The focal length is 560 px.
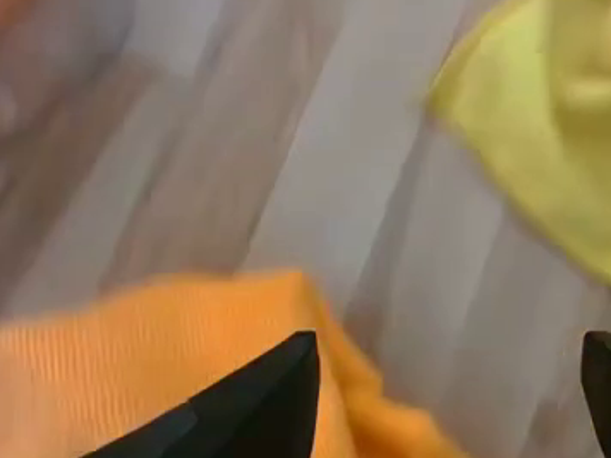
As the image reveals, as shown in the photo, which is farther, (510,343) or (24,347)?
(510,343)

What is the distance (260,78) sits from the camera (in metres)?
0.23

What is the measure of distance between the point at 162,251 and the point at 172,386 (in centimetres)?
5.8

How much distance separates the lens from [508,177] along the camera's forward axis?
22.0 centimetres

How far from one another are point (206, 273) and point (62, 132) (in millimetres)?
71

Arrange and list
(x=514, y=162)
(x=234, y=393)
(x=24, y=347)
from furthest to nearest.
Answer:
(x=514, y=162) > (x=24, y=347) > (x=234, y=393)

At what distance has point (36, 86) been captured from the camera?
219mm

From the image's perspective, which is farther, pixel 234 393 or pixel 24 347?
pixel 24 347

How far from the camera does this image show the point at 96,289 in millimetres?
216

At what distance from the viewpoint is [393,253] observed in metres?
0.22

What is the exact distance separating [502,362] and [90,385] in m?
0.15

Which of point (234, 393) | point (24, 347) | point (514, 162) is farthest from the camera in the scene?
point (514, 162)

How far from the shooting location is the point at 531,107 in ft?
0.67

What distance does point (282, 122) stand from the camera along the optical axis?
22.4 cm

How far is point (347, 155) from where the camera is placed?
8.81 inches

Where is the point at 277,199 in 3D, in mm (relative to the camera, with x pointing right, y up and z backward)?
(-10, 11, -221)

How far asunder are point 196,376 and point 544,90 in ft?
0.54

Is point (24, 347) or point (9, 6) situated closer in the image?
point (24, 347)

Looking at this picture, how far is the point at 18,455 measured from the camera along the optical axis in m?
0.17

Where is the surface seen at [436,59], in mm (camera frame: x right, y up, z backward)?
(55, 70, -228)

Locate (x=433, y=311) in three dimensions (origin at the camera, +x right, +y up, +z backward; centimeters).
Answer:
(5.2, -3.4, -22.0)

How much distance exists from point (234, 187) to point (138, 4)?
0.08 m

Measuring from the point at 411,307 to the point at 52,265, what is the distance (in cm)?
13.3
